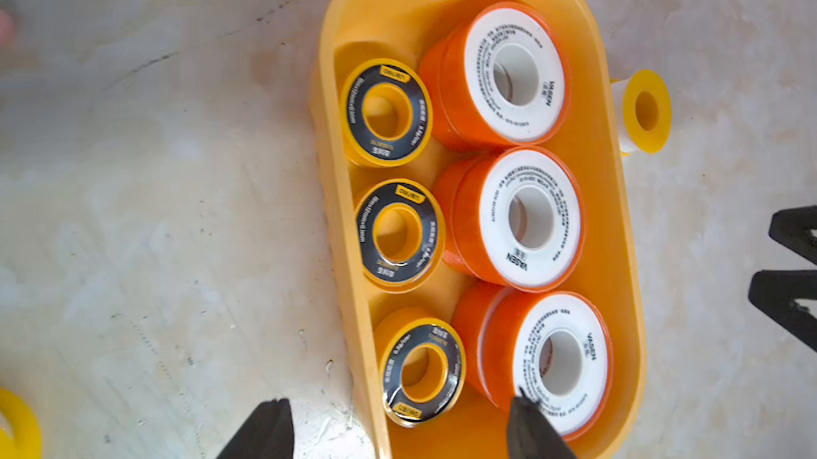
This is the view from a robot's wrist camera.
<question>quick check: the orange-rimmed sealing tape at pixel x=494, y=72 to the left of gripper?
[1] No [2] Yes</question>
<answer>[1]</answer>
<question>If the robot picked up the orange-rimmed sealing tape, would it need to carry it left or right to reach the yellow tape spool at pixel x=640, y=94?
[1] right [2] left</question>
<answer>[1]</answer>
